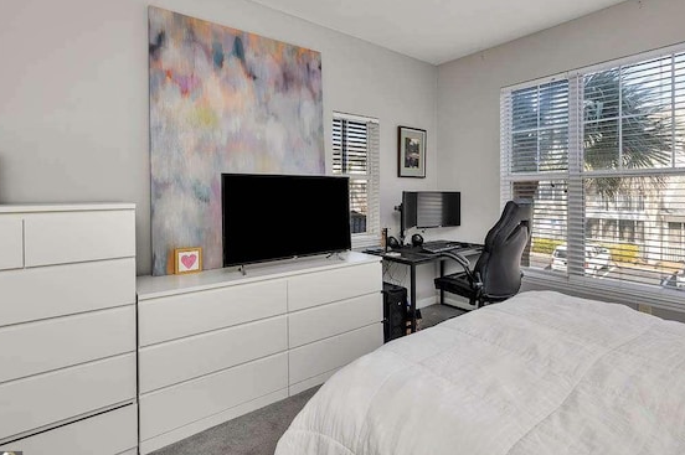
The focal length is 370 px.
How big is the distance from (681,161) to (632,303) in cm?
111

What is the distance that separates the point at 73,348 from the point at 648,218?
12.4 ft

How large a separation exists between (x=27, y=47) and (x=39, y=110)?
34 centimetres

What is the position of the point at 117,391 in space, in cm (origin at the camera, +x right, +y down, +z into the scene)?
(-110, 80, 185)

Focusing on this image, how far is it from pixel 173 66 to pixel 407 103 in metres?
2.36

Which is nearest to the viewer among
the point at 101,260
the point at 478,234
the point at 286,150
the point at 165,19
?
the point at 101,260

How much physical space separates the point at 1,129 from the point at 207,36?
1.31m

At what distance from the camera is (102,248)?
5.93ft

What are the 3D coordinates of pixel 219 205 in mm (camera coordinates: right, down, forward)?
(-867, -160, 2620)

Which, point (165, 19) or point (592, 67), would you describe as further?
point (592, 67)

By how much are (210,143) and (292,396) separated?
178 centimetres

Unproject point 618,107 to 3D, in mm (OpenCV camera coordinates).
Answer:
(2184, -955, 2935)

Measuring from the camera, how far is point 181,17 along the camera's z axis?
2.40 m

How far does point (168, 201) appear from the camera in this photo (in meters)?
2.41

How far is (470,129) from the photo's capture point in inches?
155

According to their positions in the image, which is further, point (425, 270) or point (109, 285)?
point (425, 270)

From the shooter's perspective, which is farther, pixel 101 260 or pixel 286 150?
pixel 286 150

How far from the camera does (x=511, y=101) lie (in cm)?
367

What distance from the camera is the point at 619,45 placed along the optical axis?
2872 mm

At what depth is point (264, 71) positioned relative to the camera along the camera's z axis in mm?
2786

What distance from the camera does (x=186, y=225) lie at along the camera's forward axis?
2490 mm

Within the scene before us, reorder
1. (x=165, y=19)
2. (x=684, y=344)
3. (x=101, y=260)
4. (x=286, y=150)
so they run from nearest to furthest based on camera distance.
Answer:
(x=684, y=344), (x=101, y=260), (x=165, y=19), (x=286, y=150)

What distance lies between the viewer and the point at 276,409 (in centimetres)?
233
